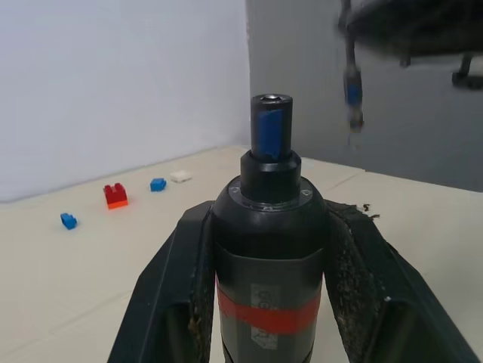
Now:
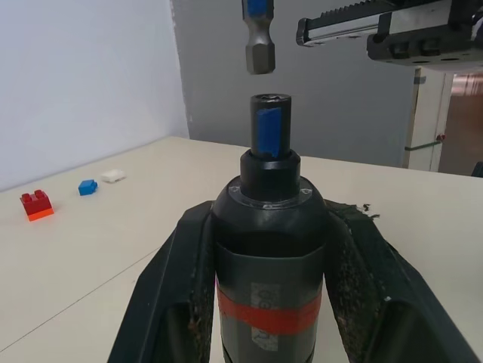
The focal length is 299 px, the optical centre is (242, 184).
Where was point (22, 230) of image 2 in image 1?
[102, 216]
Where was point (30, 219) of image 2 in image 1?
[109, 208]
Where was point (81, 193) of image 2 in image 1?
[152, 190]
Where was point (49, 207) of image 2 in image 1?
[125, 199]
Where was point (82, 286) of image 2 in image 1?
hidden
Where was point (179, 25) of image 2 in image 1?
[253, 37]
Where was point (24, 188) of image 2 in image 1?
[107, 180]
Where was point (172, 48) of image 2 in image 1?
[244, 59]
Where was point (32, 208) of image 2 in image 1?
[112, 198]
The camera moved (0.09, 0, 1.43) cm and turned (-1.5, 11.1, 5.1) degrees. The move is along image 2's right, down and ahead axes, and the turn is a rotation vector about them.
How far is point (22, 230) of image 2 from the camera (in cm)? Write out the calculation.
Same point in image 1: (102, 216)
Lens distortion: small
With the camera's turn undone = (102, 216) rotated by (1.5, -11.1, -5.1) degrees = (28, 228)
Disparity in x = 28 - 22 = 6 px, too small to triangulate
Depth ≈ 40.2 cm
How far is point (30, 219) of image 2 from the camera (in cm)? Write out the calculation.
Same point in image 1: (109, 208)
Lens distortion: small
With the camera's turn undone = (109, 208) rotated by (1.5, -11.1, -5.1) degrees = (35, 218)
Disparity in x = 35 - 30 = 5 px, too small to triangulate
Depth ≈ 42.4 cm
